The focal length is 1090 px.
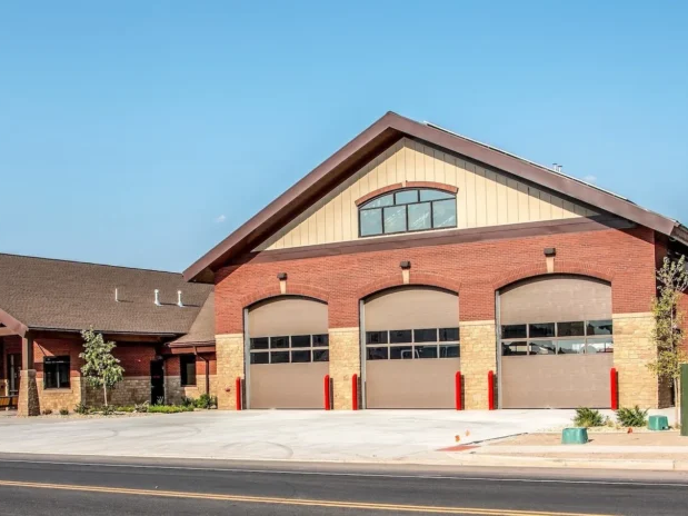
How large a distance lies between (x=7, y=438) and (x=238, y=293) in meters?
12.1

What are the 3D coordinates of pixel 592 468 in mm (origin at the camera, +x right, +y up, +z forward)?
(4174, -3533, 18333)

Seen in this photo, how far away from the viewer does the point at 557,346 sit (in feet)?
113

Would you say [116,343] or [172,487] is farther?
[116,343]

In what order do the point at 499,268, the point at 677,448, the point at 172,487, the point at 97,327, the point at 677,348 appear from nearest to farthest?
the point at 172,487, the point at 677,448, the point at 677,348, the point at 499,268, the point at 97,327

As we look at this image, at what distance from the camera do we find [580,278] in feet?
111

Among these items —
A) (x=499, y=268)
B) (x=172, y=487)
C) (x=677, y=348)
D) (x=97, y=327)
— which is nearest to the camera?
(x=172, y=487)

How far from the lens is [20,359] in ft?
156

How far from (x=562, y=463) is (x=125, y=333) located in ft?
90.1

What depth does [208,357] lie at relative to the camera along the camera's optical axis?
4420 centimetres

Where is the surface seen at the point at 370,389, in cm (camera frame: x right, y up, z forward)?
(92, -455, 3757)

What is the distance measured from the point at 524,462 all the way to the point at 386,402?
17.9 meters

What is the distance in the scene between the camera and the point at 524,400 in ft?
114

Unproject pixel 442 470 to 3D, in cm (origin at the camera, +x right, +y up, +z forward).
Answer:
(171, -368, 1882)

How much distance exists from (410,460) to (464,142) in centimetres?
1582

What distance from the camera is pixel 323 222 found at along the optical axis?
3837cm

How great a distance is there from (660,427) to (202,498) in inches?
509

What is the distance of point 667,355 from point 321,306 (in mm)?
14684

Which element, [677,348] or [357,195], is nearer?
[677,348]

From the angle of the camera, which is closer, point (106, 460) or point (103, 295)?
point (106, 460)

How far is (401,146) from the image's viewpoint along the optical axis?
121 feet

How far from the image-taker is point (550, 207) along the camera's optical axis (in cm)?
3411

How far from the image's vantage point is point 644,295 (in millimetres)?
32650
